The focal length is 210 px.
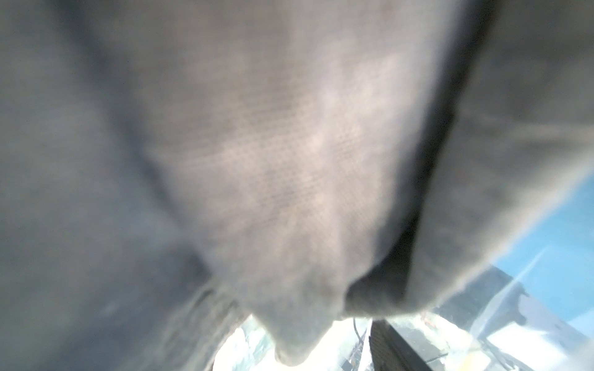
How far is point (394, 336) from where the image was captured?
0.259 ft

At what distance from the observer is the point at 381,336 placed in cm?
8.3

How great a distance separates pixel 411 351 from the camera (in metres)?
0.070

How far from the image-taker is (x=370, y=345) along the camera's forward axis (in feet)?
0.292
